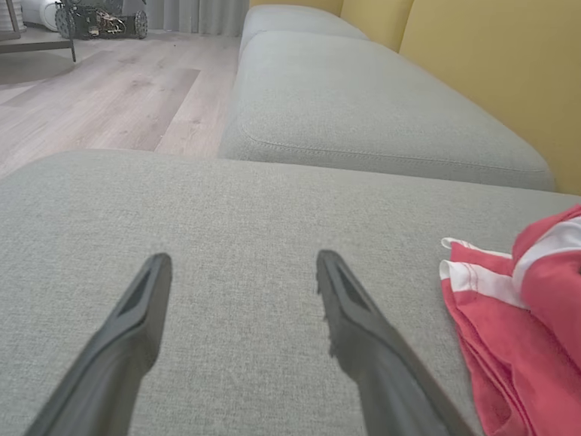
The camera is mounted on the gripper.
The distance from the camera to the spot at <45, 305> is 8.2 inches.
The spot at <56, 13> has a depth from the camera of 100.3 inches.
The z-distance from the camera to the yellow backrest at <550, 56> is 29.6 inches.
